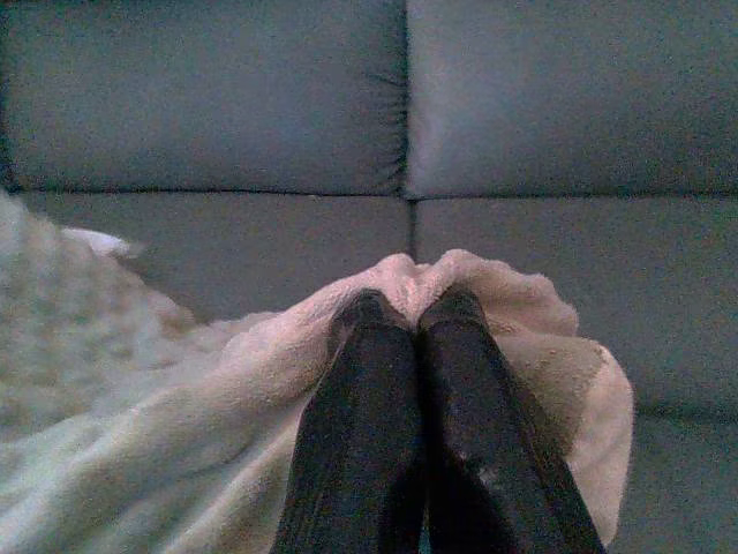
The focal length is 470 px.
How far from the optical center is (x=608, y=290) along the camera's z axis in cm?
42.7

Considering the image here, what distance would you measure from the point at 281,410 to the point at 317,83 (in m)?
0.55

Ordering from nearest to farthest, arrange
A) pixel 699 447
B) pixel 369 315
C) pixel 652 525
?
pixel 369 315
pixel 652 525
pixel 699 447

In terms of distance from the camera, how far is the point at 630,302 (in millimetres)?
412

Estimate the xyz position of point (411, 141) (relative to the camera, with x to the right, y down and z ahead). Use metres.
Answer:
(0.053, -0.167, 0.601)

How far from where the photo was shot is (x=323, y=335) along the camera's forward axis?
10.2cm

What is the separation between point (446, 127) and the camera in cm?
57.7

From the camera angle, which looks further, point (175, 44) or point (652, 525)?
point (175, 44)

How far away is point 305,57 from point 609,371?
0.58 metres

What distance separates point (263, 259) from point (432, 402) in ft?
1.42

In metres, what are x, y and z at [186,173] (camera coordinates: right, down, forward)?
(-0.239, -0.127, 0.605)

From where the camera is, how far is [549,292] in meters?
0.12

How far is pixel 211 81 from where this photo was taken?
58.1cm

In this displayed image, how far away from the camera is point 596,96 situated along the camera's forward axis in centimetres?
54.2

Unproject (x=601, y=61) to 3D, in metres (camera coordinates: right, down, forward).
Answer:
(0.266, -0.241, 0.536)

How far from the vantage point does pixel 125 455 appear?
8.9 cm

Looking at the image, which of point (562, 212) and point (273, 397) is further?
point (562, 212)

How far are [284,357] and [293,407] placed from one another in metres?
0.01

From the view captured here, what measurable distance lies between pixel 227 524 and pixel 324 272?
1.250 feet

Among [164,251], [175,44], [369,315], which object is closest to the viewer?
[369,315]

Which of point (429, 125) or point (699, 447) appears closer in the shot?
point (699, 447)

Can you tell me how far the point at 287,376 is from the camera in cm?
9.9

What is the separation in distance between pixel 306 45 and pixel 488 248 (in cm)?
33.8
